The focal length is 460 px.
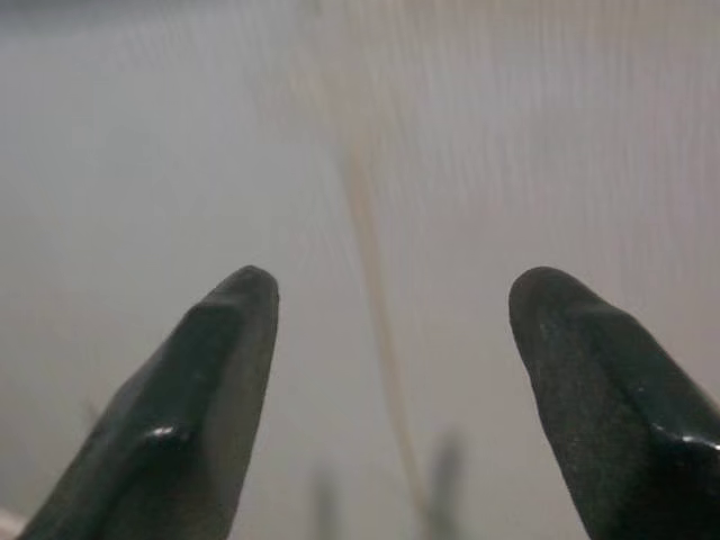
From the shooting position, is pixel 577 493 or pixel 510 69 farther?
pixel 510 69

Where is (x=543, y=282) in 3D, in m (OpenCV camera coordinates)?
(0.036, 0.003, 0.091)

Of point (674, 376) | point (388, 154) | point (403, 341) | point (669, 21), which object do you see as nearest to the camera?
point (674, 376)

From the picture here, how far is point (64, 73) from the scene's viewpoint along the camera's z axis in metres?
0.17

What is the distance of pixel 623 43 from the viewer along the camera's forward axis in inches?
4.30

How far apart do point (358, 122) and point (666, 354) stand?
0.11m

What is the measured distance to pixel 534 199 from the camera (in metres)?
0.14

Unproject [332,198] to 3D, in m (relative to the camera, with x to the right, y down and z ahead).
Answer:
(-0.010, -0.024, 0.165)

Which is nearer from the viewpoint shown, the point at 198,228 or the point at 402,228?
the point at 402,228

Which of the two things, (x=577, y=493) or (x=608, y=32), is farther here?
(x=608, y=32)

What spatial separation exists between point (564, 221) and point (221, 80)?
0.12 metres

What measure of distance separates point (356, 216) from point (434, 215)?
1.14 inches

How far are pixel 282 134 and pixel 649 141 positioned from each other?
10.9cm

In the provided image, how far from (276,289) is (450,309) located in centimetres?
9.0

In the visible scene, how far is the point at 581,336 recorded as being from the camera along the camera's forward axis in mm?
71

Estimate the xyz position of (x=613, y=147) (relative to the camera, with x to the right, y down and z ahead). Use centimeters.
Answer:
(6.8, -3.2, 12.3)

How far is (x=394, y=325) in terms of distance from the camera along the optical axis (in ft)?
0.62

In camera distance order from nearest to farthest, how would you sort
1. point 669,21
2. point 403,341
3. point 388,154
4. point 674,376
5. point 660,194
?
point 674,376
point 669,21
point 660,194
point 388,154
point 403,341

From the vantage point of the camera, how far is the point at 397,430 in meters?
0.23

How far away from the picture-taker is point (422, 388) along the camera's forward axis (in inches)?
7.99

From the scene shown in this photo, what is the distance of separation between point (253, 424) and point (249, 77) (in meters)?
0.11

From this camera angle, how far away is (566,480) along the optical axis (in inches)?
3.08

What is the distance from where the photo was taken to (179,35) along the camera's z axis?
0.15 meters
